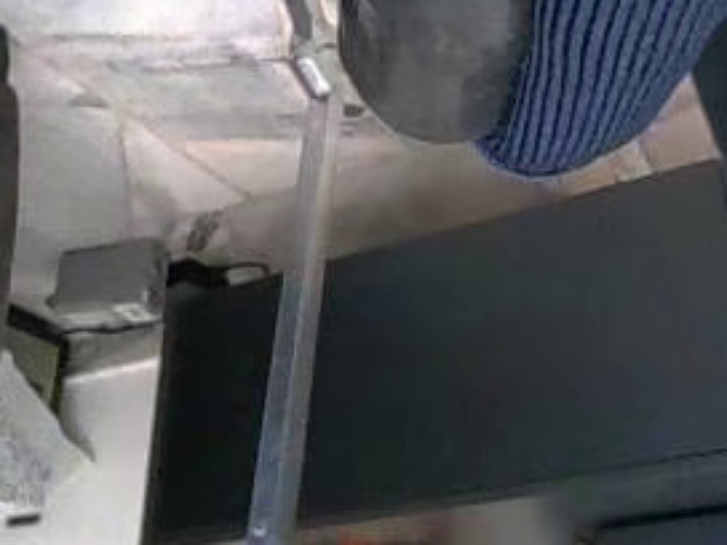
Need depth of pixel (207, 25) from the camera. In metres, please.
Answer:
about 1.25 meters
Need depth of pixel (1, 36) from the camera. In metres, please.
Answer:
about 1.25 meters
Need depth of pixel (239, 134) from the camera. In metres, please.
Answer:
about 1.45 meters
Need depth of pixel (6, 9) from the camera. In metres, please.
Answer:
about 1.24 meters
